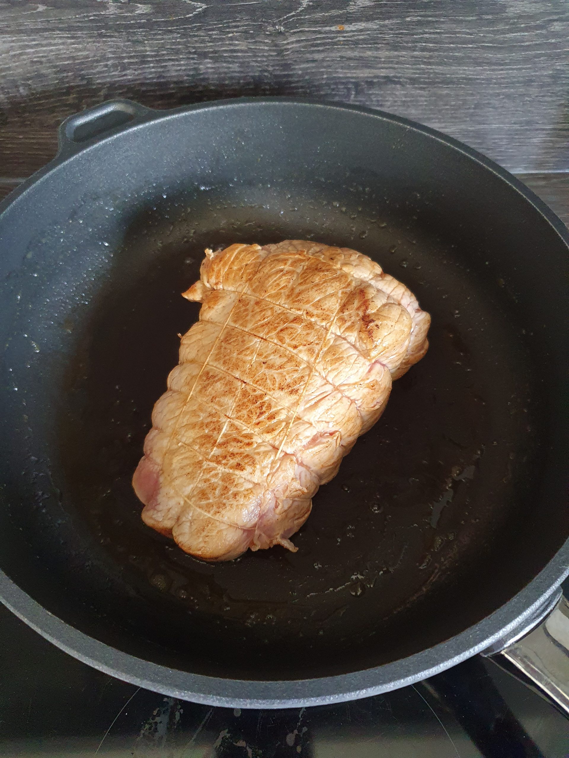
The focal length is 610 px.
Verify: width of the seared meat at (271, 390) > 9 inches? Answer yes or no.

No

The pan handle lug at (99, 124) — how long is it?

2.5 inches

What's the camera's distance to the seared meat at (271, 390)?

12.4 inches

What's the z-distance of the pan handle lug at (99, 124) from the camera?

15.5 inches

